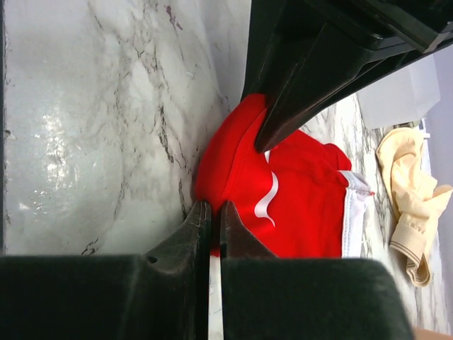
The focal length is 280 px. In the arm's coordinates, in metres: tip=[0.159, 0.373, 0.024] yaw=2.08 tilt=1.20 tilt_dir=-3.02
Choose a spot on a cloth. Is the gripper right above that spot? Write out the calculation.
Cloth: at (419, 203)
Spot straight below the gripper: (201, 209)
Error right in the image ≈ 0.328 m
Error up in the image ≈ 0.011 m
Image right, in the arm's axes = (cos(yaw), sin(yaw)) = (cos(2.08), sin(2.08)) = (-0.487, 0.873)
Image up, in the arm's axes = (-sin(yaw), cos(yaw)) = (-0.873, -0.487)
Move = error right · image right + error up · image up = 0.328 · (-0.487, 0.873) + 0.011 · (-0.873, -0.487) = (-0.169, 0.281) m
New position = tip + move = (0.159, 0.373) + (-0.169, 0.281) = (-0.010, 0.654) m
Distance to move = √((-0.169)² + 0.281²) = 0.328 m
Lined up (within 0.02 m)? 0.328 ≥ 0.02, so no
